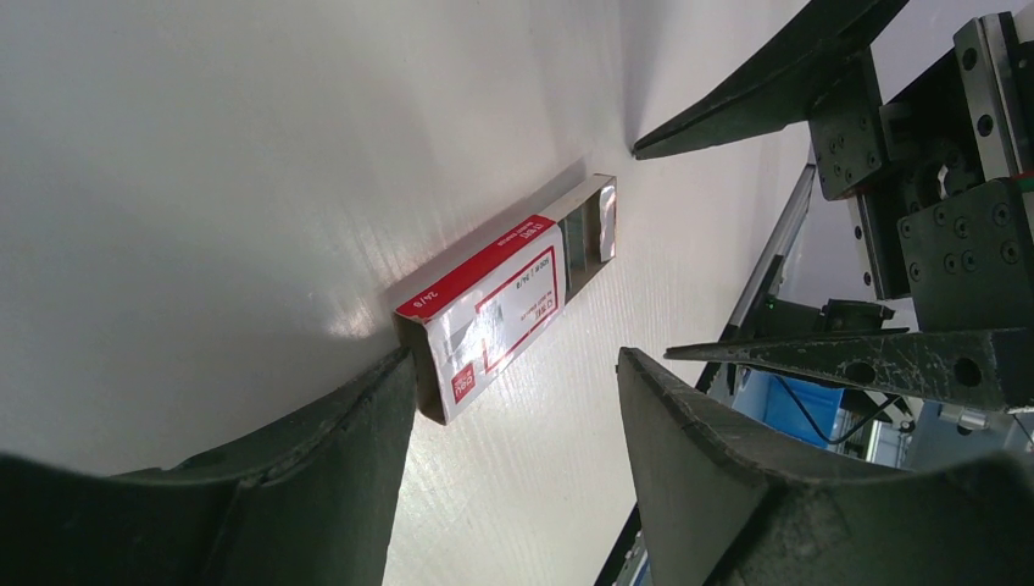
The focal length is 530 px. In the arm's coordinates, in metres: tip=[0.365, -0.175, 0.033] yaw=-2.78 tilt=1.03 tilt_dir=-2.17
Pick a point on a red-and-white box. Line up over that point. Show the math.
Red-and-white box: pixel (472, 320)
Where the gripper would land: (475, 345)
Error right in the image ≈ -0.001 m
Error up in the image ≈ 0.009 m
Image right, in the arm's axes = (cos(yaw), sin(yaw)) = (cos(-2.78), sin(-2.78)) = (-0.935, -0.354)
Image up, in the arm's axes = (-sin(yaw), cos(yaw)) = (0.354, -0.935)
Move = error right × image right + error up × image up = -0.001 × (-0.935, -0.354) + 0.009 × (0.354, -0.935) = (0.004, -0.008) m
New position = tip + move = (0.365, -0.175) + (0.004, -0.008) = (0.369, -0.183) m
Distance to move = √(0.004² + (-0.008)²) = 0.009 m
Lined up before the move (within 0.02 m)? 0.009 < 0.02, so yes
